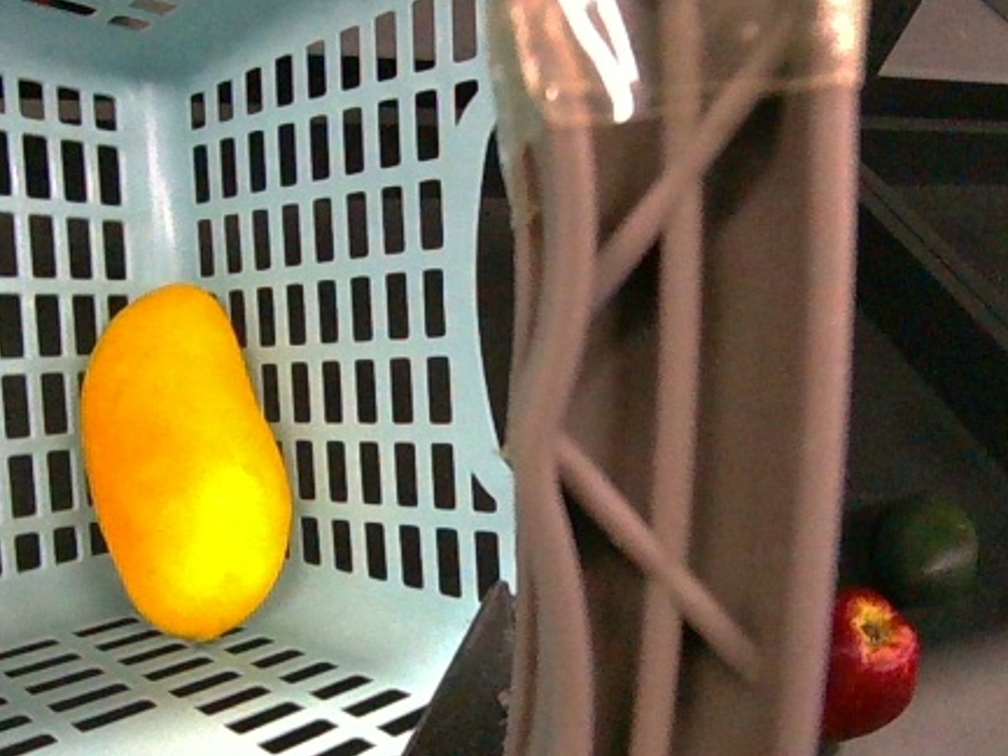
the mango at (185,463) distance to camera (cm) = 28.8
longest extent of the mango at (185,463) (cm) = 10.9
the mango at (185,463) breadth (cm) = 6.0
